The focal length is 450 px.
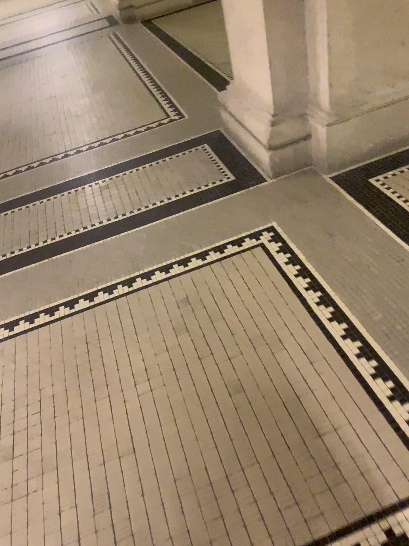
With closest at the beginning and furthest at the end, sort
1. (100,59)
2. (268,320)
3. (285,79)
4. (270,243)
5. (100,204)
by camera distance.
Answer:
(268,320) < (270,243) < (285,79) < (100,204) < (100,59)

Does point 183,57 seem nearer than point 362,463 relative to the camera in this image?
No

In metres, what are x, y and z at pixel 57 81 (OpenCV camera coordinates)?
(-1.40, -1.79, 4.35)

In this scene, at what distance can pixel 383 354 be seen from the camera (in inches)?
52.0

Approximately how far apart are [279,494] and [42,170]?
2.41 m

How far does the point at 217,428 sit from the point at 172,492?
0.67 feet

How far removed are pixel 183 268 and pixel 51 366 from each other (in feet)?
2.02

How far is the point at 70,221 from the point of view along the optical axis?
90.6 inches

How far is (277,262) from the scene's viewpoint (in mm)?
1733

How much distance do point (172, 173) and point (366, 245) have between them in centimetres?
117

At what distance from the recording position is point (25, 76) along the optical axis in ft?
15.5

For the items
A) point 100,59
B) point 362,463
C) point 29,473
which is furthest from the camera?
point 100,59

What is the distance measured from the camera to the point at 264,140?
7.29 feet

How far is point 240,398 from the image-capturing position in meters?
1.33

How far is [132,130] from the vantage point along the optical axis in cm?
305

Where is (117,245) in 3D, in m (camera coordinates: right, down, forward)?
(-0.39, -0.10, 2.05)

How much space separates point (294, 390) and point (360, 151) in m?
1.30

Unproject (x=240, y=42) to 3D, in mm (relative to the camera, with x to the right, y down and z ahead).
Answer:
(176, -1057, 2133)

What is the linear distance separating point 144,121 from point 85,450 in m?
2.37

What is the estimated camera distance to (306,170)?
86.0 inches

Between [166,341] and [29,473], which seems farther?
[166,341]

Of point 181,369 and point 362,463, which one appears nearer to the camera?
point 362,463

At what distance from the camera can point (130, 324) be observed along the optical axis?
1653 mm
